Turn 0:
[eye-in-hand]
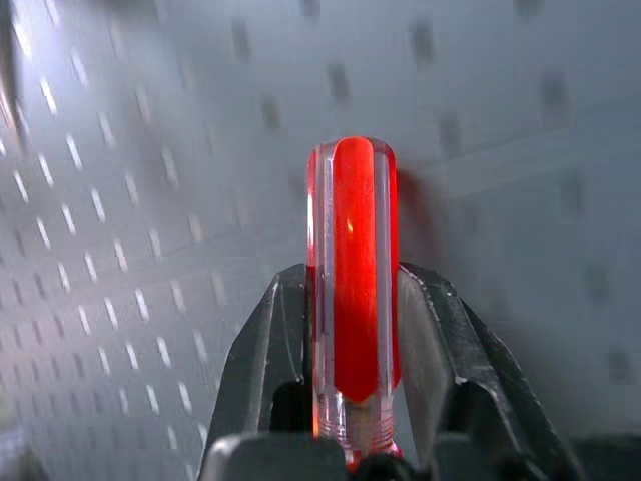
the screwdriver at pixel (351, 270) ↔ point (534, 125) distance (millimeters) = 56
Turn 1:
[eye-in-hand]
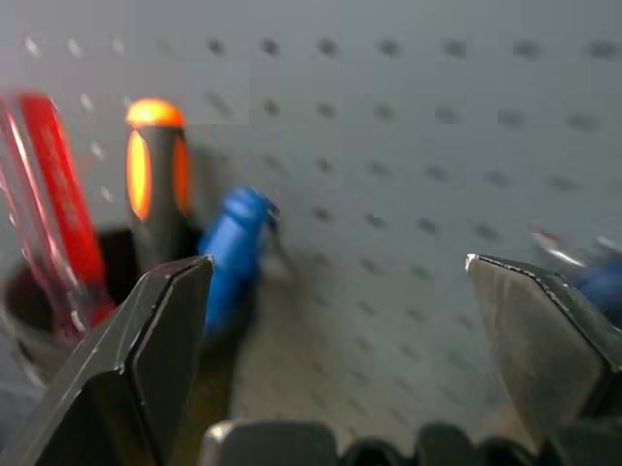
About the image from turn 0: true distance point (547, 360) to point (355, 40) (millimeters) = 101
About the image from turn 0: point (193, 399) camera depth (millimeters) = 162
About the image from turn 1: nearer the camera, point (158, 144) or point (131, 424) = point (131, 424)
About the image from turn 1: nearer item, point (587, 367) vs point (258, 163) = point (587, 367)
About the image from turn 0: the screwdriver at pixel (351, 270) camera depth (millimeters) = 92
